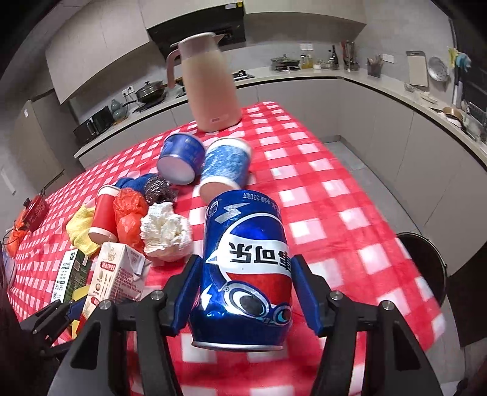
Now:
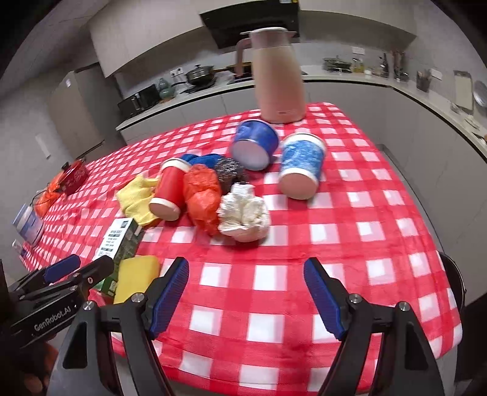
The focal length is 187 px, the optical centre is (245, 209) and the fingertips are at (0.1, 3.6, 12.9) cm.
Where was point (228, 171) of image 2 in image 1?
[152, 190]
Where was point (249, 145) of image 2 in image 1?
[172, 161]
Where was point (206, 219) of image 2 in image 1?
[130, 243]
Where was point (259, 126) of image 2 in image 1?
[182, 139]
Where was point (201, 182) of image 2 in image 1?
[125, 207]
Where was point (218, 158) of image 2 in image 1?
[148, 178]
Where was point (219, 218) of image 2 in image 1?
[143, 241]
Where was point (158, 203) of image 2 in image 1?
[95, 232]
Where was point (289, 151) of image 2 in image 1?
[208, 159]
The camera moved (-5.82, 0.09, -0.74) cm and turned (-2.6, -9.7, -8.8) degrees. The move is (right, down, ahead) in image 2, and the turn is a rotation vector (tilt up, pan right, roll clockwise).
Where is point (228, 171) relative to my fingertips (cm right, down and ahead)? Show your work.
Same point in image 1: (152, 190)
Lens distortion: too large to triangulate
Estimated depth ≈ 26.9 cm
Right of the camera = (x - centre x) × depth / focal length = (228 - 245) × 26.9 / 187 = -2.4 cm
Down from the camera = (y - centre y) × depth / focal length = (171 - 209) × 26.9 / 187 = -5.5 cm
Offset = (right, down, depth) - fingertips = (-2.4, -5.5, 26.9) - (0.1, 3.6, 12.9) = (-2.5, -9.1, 14.0) cm
Would closing now pinch that exact spot? no
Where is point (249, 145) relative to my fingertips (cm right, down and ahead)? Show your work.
Same point in image 1: (172, 161)
Lens distortion: too large to triangulate
Estimated depth ≈ 27.6 cm
Right of the camera ≈ 0.7 cm
Down from the camera ≈ -9.8 cm
Offset = (right, down, depth) - fingertips = (0.7, -9.8, 27.6) - (0.1, 3.6, 12.9) = (0.6, -13.4, 14.7) cm
Would closing now pinch that exact spot? no
